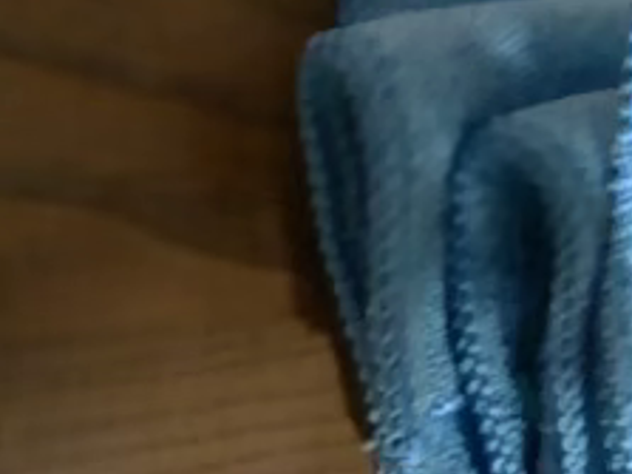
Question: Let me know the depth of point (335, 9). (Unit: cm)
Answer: 12.9 cm

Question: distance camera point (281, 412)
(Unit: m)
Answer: 0.129 m

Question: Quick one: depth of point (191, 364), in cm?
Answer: 12.0 cm

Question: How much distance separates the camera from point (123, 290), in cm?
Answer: 11.4 cm

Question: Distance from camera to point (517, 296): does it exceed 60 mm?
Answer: yes

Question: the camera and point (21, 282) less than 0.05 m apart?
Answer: no

